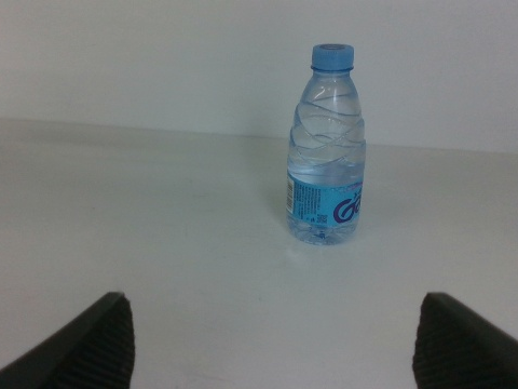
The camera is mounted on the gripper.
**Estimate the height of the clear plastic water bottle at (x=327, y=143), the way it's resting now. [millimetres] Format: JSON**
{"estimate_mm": 165}

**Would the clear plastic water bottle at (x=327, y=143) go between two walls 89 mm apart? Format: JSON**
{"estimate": true}

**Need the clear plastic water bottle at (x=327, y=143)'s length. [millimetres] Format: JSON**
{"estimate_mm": 166}

